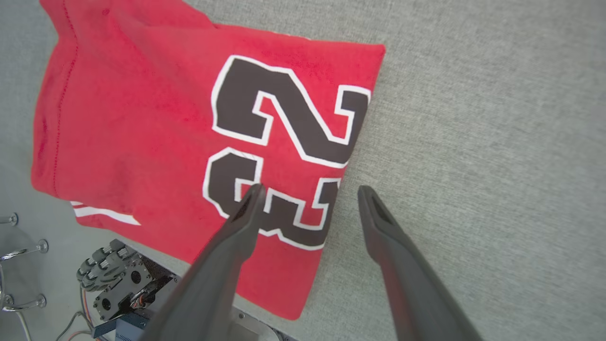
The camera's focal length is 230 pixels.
Query: Check if pixel (474, 45) is closer to camera than pixel (129, 216). Format: JSON
Result: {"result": true}
Query: In this picture, how far from the camera is pixel (452, 148) (inches)? No need to be exact. Format: JSON
Result: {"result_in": 5}
Query: Distance, pixel (129, 216) to pixel (452, 148) (inches)? No need to be exact. Format: JSON
Result: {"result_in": 8}
Query: Would pixel (337, 328) be farther from the viewpoint than pixel (295, 233)? Format: JSON
Result: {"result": true}
